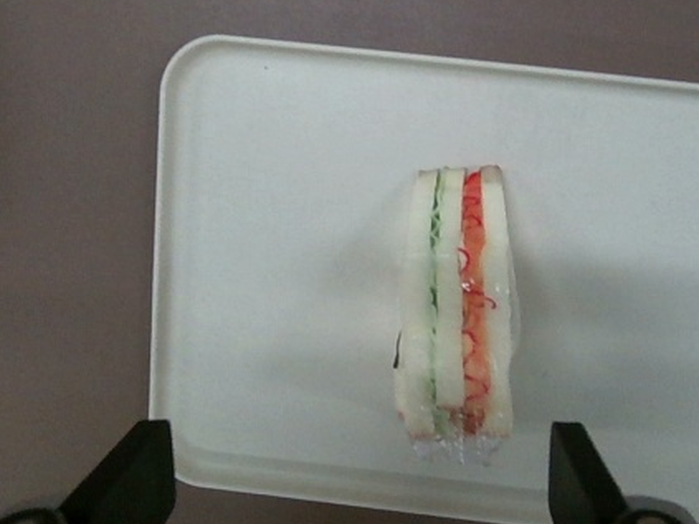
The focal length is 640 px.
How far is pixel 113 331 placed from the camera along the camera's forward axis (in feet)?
1.330

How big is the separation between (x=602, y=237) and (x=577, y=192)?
2.9cm

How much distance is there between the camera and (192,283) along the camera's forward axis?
39.0 centimetres

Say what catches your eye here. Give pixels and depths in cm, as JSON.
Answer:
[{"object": "sandwich", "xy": [456, 308], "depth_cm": 29.9}, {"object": "tray", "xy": [294, 184], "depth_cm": 36.8}]

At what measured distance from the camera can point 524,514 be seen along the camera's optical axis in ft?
1.279

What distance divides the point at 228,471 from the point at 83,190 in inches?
7.49

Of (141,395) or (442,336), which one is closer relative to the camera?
(442,336)

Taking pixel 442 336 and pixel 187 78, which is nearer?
pixel 442 336

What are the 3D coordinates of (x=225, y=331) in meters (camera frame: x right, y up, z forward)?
(-0.073, -0.041, 0.394)

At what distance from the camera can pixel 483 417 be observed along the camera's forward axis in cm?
28.7

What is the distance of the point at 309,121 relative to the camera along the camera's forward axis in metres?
0.359

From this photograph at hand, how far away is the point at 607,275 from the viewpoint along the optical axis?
35.2 centimetres

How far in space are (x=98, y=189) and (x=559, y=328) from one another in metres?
0.280

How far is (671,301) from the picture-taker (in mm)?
350

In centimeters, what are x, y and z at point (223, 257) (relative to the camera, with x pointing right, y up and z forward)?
(-7.2, 0.3, 38.4)

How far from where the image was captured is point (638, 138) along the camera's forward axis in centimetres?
33.3

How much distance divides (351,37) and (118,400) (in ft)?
0.857

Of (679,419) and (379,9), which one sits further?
(679,419)
